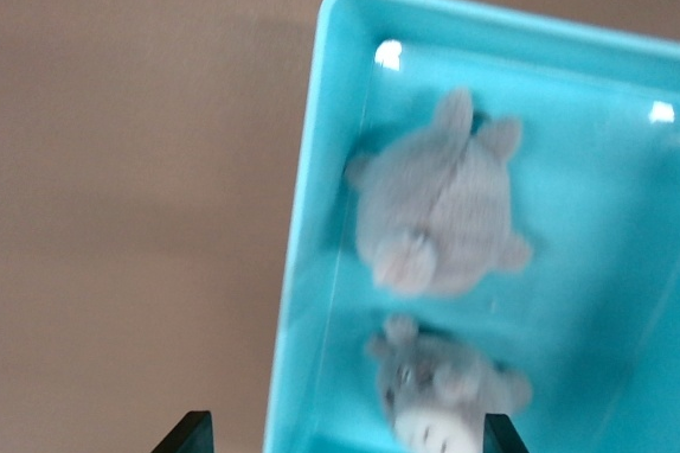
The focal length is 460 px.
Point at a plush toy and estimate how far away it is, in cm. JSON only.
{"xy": [435, 230], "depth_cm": 22.8}
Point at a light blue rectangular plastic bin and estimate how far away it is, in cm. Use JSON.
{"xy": [624, 320], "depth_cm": 31.5}
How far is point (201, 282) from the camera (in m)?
0.339
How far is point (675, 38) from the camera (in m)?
0.252
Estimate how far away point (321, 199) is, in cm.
23.6
